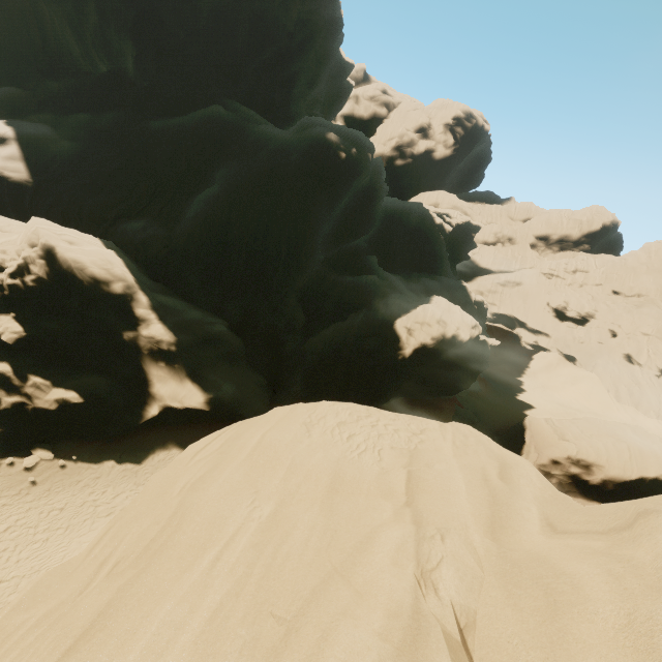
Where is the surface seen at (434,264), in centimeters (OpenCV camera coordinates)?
(1510, -969, 4809)

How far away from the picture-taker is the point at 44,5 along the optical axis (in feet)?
108

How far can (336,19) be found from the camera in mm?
45312

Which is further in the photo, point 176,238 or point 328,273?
point 328,273

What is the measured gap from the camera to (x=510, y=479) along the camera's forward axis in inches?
268

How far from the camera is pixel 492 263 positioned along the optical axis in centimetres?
7188

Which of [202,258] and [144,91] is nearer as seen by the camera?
[202,258]

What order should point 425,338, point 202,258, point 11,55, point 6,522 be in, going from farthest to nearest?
point 11,55 → point 202,258 → point 425,338 → point 6,522

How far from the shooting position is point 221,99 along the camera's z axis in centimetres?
3759

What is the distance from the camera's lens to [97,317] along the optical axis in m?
22.1

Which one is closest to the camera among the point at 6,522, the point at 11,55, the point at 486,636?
the point at 486,636

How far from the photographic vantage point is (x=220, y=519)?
6301 mm

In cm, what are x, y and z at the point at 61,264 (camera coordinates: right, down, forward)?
(-1722, -426, 2116)

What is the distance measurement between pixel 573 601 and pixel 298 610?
2.99 m

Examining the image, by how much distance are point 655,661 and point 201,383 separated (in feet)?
81.2

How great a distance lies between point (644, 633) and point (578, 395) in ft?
169

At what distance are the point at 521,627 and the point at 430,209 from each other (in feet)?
182

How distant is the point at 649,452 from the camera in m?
23.9

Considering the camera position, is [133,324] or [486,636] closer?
[486,636]

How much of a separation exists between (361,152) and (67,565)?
36.5 m

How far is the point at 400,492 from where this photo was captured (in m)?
6.79

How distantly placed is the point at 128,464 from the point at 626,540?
23212 millimetres

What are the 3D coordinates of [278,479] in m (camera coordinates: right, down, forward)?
(-1.13, 3.22, 7.19)
